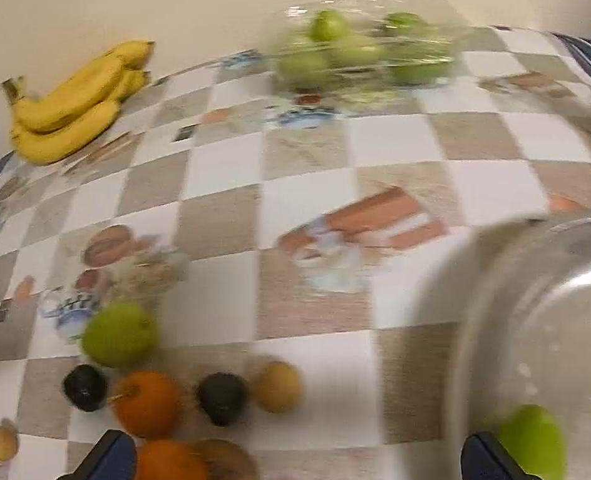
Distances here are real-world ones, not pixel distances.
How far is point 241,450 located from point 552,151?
296mm

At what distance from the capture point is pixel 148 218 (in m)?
0.287

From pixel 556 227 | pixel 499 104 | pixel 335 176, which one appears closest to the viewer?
pixel 556 227

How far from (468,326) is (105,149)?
1.278ft

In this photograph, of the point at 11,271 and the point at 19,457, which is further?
the point at 11,271

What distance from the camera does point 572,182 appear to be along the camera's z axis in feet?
0.732

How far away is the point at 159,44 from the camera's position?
1.392 ft

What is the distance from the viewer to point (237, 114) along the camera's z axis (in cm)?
34.3

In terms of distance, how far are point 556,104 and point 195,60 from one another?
408mm

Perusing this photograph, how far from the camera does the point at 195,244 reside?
0.257 m

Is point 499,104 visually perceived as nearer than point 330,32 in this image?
Yes

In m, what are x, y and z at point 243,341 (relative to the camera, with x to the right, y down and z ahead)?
(-0.029, 0.056, 0.206)

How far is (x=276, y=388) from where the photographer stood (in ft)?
0.544

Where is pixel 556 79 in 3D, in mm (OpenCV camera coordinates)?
(258, -181, 301)

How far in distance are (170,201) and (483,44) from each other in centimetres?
36.6

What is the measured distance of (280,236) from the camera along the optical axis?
0.797 feet

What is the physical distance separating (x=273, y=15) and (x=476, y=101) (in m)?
0.221

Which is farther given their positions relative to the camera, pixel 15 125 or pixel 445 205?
pixel 15 125

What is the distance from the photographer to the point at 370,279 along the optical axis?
0.211 metres

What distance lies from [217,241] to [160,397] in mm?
112

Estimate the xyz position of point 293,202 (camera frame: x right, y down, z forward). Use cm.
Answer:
(-0.1, -2.5, 25.8)

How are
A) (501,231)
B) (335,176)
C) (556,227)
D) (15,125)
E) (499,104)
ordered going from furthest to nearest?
(15,125) > (499,104) > (335,176) > (501,231) > (556,227)

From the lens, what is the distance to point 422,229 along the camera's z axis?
223 mm
